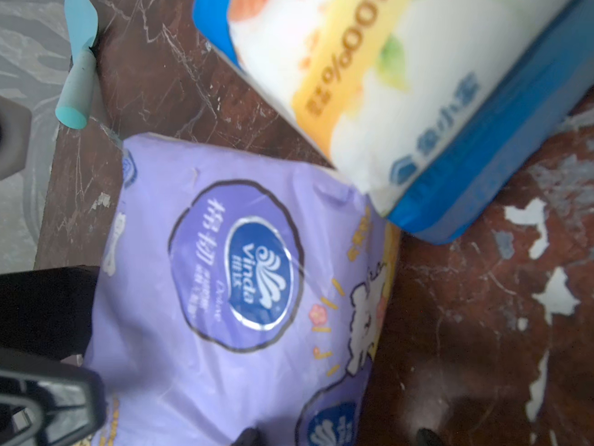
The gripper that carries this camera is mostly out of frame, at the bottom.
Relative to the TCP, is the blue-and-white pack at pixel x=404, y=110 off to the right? yes
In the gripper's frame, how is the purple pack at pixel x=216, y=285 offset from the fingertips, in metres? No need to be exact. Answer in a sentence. The fingertips will meet the purple pack at pixel x=216, y=285 after a gripper-frame move of 0.04 m left, 0.04 m up and 0.02 m forward.
